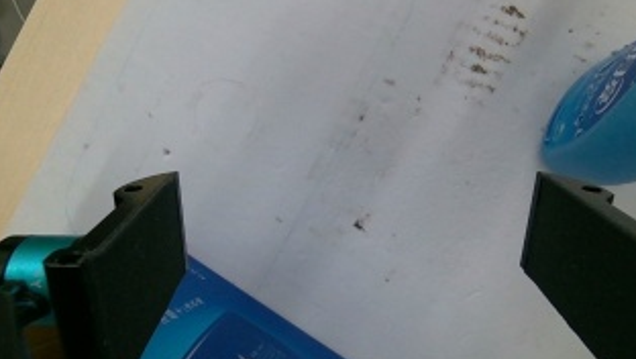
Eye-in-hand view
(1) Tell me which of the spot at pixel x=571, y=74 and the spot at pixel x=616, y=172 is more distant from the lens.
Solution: Of the two, the spot at pixel x=571, y=74 and the spot at pixel x=616, y=172, the farther is the spot at pixel x=571, y=74.
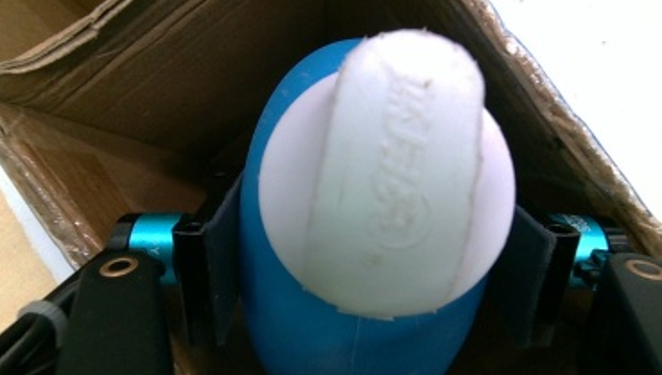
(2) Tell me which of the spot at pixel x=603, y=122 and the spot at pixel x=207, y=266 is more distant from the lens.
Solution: Of the two, the spot at pixel x=603, y=122 and the spot at pixel x=207, y=266, the farther is the spot at pixel x=603, y=122.
